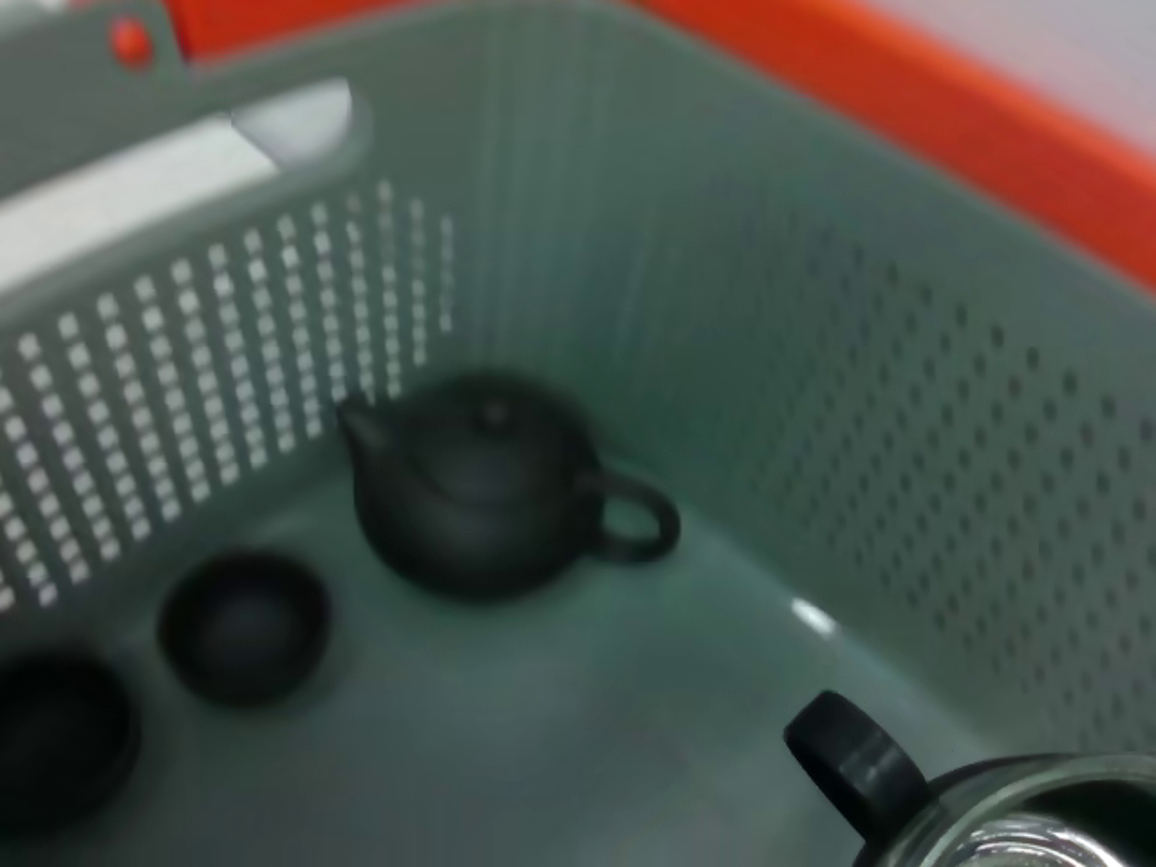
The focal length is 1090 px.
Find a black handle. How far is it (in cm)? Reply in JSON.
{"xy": [620, 550], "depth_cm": 37.1}
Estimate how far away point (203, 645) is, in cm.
32.8
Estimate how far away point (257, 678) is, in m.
0.321
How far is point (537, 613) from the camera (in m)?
0.358
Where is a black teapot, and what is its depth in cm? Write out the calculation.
Pixel: (483, 486)
Opposite edges: (490, 374), (532, 587)
Apparent size = √((532 − 490)² + (587 − 374)²) = 217 px
Physical size ≈ 7.4 cm
Distance from the camera = focal length × physical size ÷ apparent size = 1090 × 7.4 ÷ 217 = 37.2 cm
